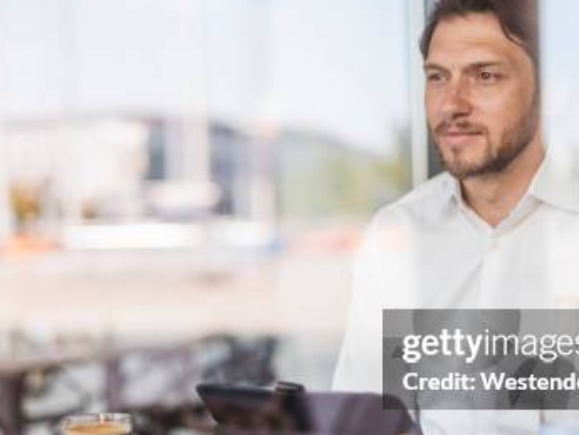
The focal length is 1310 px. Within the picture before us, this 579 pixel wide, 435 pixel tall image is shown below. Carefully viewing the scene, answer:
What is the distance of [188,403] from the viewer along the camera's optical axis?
5726mm

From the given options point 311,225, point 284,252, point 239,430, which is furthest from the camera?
point 284,252

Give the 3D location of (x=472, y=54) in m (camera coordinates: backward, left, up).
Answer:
(-2.76, -0.38, 0.34)

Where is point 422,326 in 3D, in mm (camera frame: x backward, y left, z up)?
(-2765, -280, -231)

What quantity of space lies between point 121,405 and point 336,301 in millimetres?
3041

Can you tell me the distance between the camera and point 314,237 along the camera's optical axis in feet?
22.8

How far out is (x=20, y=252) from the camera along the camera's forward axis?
11607 mm

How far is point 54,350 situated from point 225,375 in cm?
107

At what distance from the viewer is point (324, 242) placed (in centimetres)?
640

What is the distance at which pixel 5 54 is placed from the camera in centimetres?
1163

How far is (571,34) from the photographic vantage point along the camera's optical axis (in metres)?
3.72

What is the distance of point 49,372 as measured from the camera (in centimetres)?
664

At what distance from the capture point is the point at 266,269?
32.7ft

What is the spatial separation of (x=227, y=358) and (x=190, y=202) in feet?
14.2

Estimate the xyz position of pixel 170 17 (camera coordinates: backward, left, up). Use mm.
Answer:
(-10678, 967, 1621)

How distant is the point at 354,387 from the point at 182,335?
24.2 feet

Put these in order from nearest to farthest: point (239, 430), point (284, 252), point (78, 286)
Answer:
1. point (239, 430)
2. point (284, 252)
3. point (78, 286)

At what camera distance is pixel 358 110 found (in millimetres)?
7127

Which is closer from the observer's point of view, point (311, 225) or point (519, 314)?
point (519, 314)

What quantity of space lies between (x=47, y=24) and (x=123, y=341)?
3.46 meters

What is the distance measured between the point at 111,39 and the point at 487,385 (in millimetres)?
9194

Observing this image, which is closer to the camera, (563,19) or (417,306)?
(417,306)

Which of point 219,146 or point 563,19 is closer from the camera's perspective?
point 563,19
